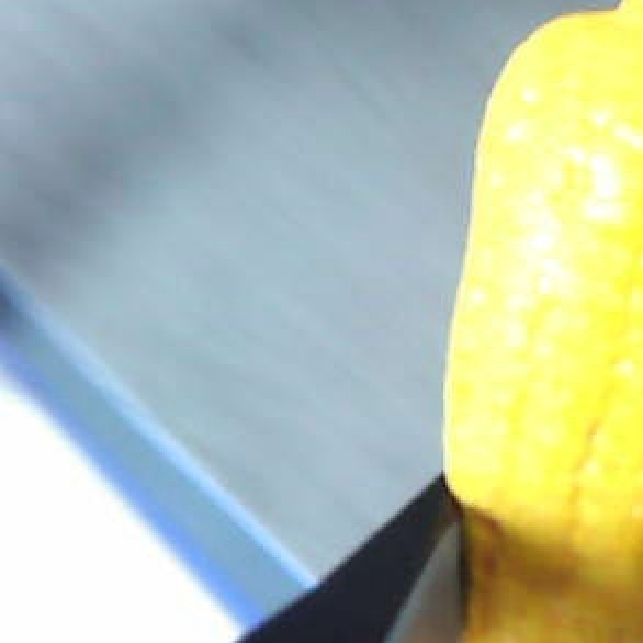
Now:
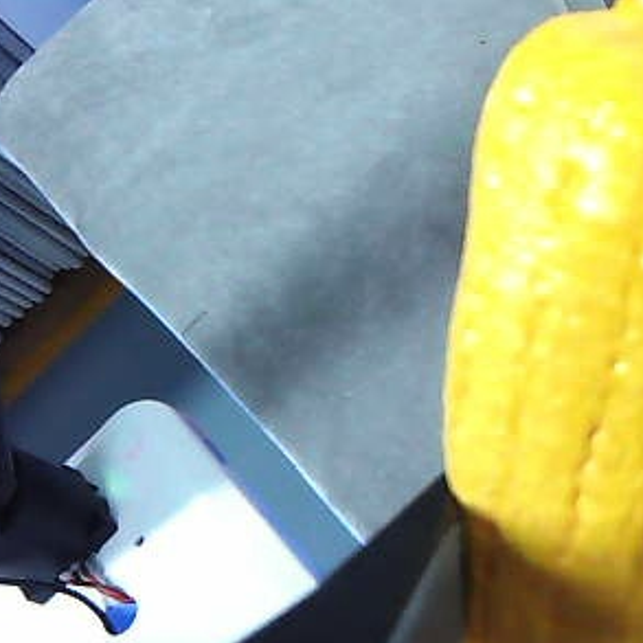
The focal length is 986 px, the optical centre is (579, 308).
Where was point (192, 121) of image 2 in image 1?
out of view
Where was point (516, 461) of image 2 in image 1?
moved
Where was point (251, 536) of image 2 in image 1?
[28, 447]
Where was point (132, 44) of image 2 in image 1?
out of view
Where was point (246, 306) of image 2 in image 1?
out of view
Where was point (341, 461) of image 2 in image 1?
[130, 345]
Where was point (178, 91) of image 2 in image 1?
out of view
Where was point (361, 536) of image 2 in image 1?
[163, 439]
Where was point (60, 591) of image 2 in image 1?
out of view
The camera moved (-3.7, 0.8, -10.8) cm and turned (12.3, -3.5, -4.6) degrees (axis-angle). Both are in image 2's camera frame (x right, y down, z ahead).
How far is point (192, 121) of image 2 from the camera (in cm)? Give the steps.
In image 1: out of view, so can't triangulate
Depth ≈ 66.1 cm
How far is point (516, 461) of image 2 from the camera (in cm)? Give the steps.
In image 1: it moved, so can't triangulate
Depth ≈ 10.9 cm
